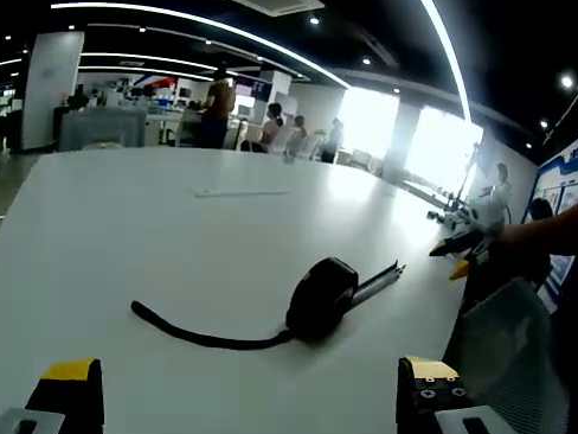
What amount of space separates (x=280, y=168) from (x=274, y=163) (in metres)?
0.129

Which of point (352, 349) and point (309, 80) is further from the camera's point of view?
point (309, 80)

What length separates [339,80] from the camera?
5.191 metres

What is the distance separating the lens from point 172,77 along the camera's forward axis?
535.0cm

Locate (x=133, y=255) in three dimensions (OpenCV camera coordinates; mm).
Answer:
(-218, 51, 302)

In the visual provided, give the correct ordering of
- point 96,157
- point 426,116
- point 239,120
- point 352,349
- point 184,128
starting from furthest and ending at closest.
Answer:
point 426,116 > point 239,120 > point 184,128 > point 96,157 > point 352,349

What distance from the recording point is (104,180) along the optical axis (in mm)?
517

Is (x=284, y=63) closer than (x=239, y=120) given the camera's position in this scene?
No

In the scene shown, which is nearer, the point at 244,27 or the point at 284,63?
the point at 244,27

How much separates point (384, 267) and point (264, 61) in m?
6.647

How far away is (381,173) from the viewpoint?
5170mm

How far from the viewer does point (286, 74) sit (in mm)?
6404

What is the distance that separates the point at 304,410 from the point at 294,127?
12.443ft

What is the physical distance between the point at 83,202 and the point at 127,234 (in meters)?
0.180

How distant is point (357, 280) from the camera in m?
0.276

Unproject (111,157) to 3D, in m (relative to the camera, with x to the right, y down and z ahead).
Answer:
(-0.629, -0.235, 0.728)

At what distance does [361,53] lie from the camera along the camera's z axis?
4132mm

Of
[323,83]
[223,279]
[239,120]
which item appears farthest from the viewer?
[323,83]

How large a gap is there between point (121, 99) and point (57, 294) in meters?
5.907

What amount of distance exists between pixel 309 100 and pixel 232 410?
278.86 inches

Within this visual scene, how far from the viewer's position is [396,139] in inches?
194.37

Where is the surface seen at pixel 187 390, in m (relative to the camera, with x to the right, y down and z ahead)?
(-0.083, 0.146, 0.162)

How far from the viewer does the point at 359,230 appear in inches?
25.86
